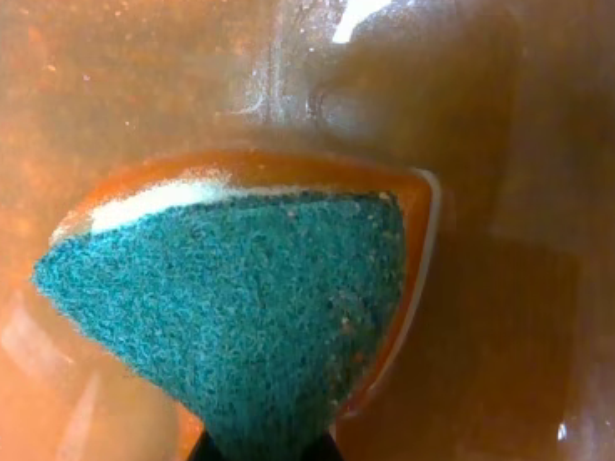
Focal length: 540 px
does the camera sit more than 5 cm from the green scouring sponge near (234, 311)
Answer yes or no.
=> yes
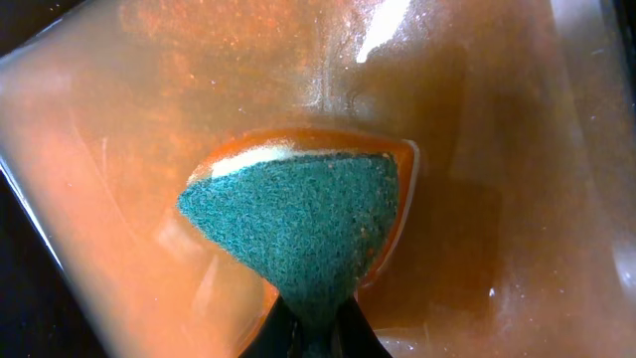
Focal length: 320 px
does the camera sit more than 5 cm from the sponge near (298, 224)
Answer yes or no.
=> yes
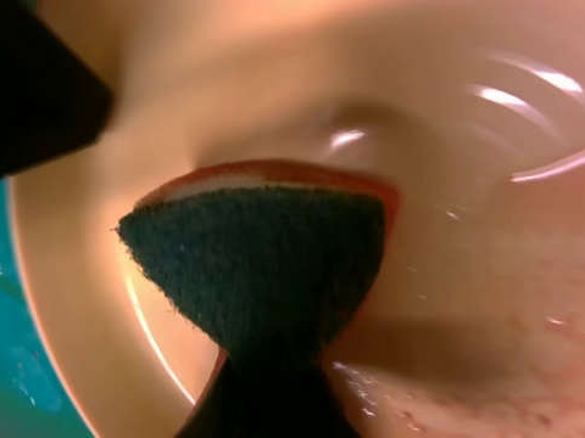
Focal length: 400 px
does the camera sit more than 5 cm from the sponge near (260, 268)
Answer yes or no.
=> yes
